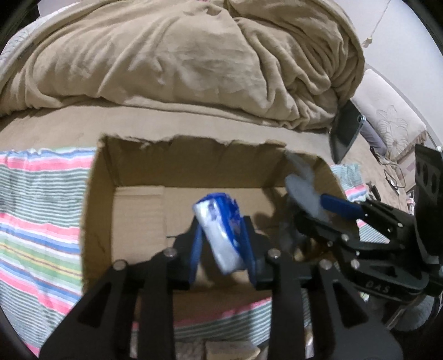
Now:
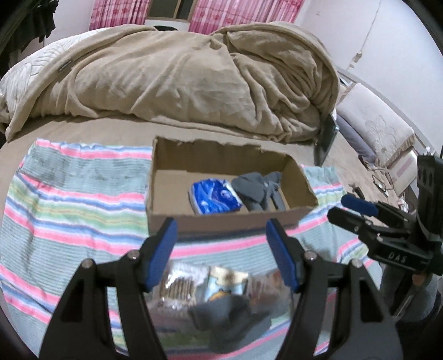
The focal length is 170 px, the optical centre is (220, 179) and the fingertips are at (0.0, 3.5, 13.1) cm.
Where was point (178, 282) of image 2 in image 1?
out of view
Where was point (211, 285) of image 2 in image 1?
out of view
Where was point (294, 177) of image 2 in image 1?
[323, 186]
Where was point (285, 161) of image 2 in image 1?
[314, 166]
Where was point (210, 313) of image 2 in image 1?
out of view
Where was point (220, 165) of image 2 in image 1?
[220, 172]
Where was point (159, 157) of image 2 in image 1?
[115, 168]
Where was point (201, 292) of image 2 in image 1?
out of view
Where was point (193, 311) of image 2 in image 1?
out of view
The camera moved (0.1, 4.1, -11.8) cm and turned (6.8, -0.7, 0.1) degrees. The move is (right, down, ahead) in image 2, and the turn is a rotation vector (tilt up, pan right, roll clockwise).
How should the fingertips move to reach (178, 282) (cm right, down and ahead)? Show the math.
Same point in image 1: out of view, so can't triangulate
Depth: about 15.5 cm
Right of the camera: about -4.4 cm
Down from the camera: about 11.1 cm
From the fingertips = (right, down, depth) - fingertips = (-4.4, 11.1, 15.5) - (0.0, 3.5, 13.1) = (-4.4, 7.6, 2.4) cm
Between the fingers? no
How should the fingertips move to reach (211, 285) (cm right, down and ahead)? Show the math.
Same point in image 1: out of view, so can't triangulate
Depth: about 16.8 cm
Right of the camera: about -1.0 cm
Down from the camera: about 12.3 cm
From the fingertips = (right, down, depth) - fingertips = (-1.0, 12.3, 16.8) - (0.0, 3.5, 13.1) = (-1.0, 8.8, 3.7) cm
Between the fingers? no
